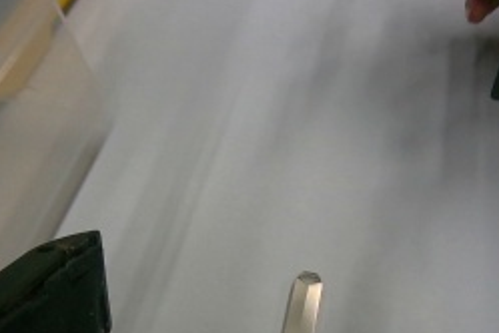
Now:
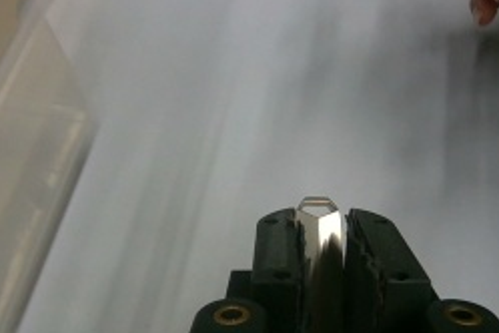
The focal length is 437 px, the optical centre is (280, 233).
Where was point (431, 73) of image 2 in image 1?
[431, 74]
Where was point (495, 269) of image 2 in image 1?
[492, 258]
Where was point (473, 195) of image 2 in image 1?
[471, 187]
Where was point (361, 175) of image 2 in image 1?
[358, 168]
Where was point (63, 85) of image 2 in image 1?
[84, 89]
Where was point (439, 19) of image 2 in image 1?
[441, 26]
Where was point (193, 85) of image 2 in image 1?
[202, 89]
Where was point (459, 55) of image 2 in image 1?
[460, 57]
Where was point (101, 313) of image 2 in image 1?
hidden
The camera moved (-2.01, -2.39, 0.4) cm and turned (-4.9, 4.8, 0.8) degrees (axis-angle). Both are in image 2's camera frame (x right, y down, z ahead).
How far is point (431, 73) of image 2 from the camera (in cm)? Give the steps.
In image 1: (431, 74)
Lens distortion: small
Without the rotation = (431, 74) rotated by (4.9, -4.8, -0.8) degrees = (393, 33)
Disparity in y = 33 - 73 = -40 px
Pixels from centre = 33 - 233 = -200 px
Depth = (focal length * move down - pixels from centre * move ahead) / disparity = (437 * (-2.39) - (-200) * 0.4) / (-40) = (-1044.43 - (-80)) / (-40) = -964.43 / (-40) = 24.1 cm
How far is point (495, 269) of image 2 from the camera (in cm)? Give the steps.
In image 1: (492, 258)
Lens distortion: small
Without the rotation = (492, 258) rotated by (4.9, -4.8, -0.8) degrees = (448, 218)
Disparity in y = 218 - 269 = -51 px
Pixels from centre = 218 - 233 = -15 px
Depth = (focal length * move down - pixels from centre * move ahead) / disparity = (437 * (-2.39) - (-15) * 0.4) / (-51) = (-1044.43 - (-6)) / (-51) = -1038.43 / (-51) = 20.4 cm
